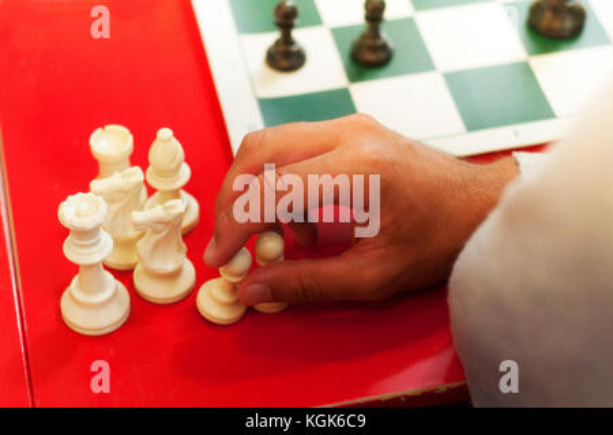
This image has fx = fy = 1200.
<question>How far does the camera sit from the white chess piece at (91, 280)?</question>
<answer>24.6 in</answer>
